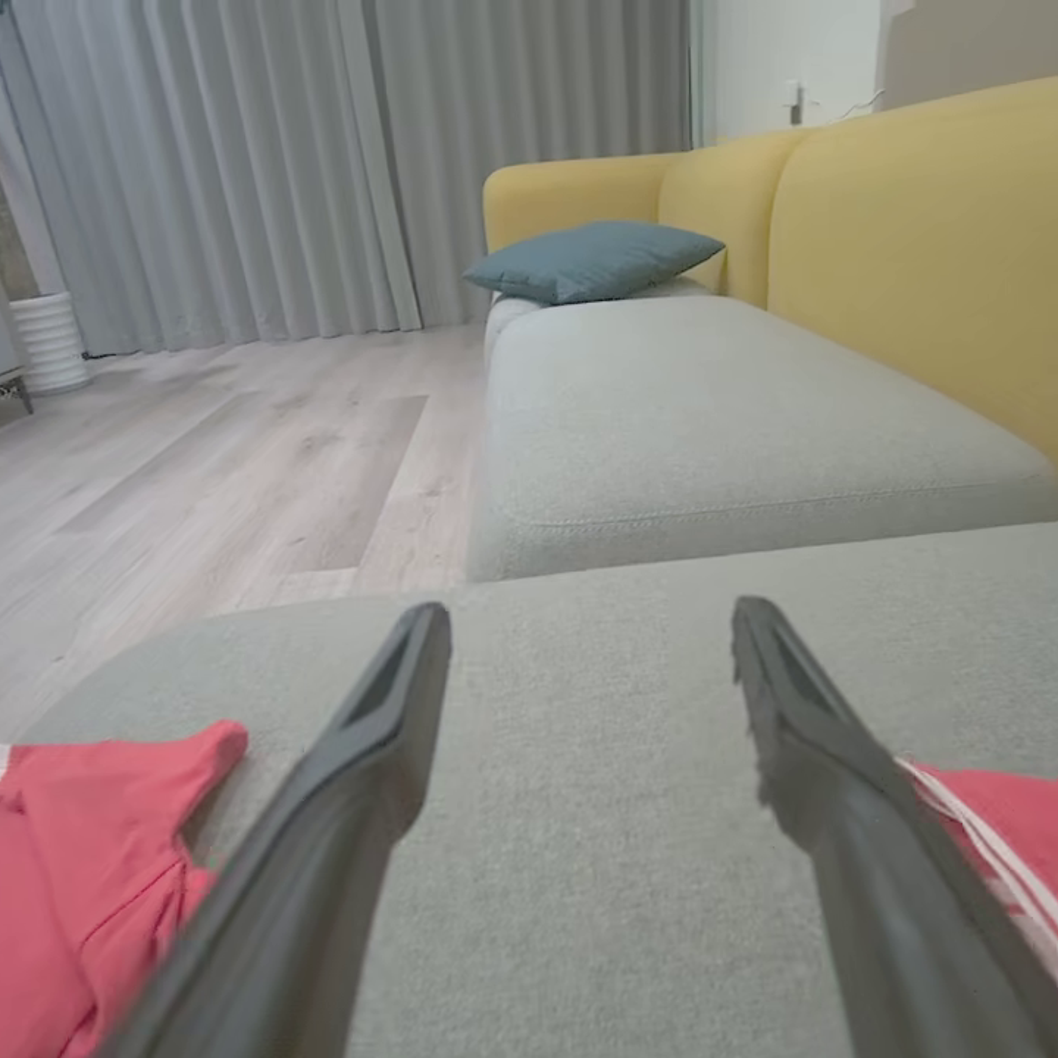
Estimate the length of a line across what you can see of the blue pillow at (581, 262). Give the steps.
Physical size ~ 65.4 cm
Edge pixels: (464, 275), (721, 248)
Size in pixels = sqrt((721 - 464)**2 + (275 - 248)**2) = 258 px
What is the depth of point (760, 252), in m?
1.573
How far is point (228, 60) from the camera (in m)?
3.080
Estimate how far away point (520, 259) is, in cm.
173.3
